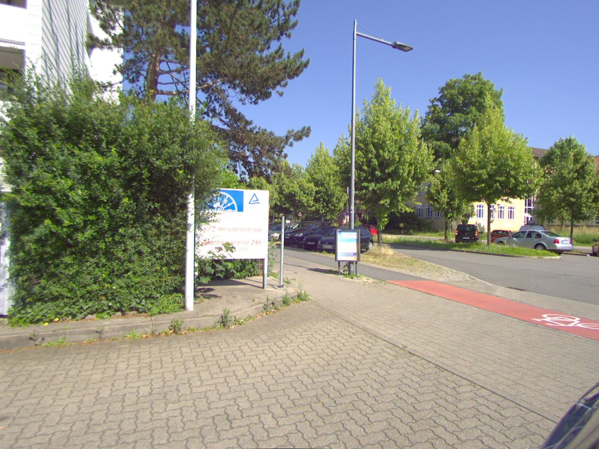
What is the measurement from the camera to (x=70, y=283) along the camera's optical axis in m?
4.85

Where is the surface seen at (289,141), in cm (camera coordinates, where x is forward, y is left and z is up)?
(1419, 36, 304)

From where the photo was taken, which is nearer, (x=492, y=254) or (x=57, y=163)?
(x=57, y=163)

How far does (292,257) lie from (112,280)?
457 inches

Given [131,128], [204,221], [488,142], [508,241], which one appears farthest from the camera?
[508,241]

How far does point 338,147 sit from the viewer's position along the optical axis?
17.9 meters

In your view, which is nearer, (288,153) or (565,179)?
(288,153)

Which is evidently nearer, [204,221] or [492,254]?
[204,221]

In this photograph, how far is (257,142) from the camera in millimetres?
13592

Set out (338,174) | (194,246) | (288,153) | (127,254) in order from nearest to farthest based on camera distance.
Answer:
1. (127,254)
2. (194,246)
3. (288,153)
4. (338,174)

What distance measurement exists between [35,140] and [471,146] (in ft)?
72.3

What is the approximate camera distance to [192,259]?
5880mm

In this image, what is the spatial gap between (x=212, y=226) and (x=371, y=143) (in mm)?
12249

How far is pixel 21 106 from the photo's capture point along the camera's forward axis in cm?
451

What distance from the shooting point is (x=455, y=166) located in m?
23.2

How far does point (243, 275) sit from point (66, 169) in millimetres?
4586

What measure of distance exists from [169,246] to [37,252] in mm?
1635

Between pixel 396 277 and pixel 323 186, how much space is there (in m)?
29.6

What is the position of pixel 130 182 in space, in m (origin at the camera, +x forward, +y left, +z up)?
(4.96, 2.29, 0.55)

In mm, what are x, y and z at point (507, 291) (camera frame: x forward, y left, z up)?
(9909, -5451, -1677)

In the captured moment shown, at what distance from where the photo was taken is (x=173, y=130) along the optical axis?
5044 millimetres

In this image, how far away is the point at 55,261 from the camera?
474 centimetres

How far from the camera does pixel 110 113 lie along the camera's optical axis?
439 cm
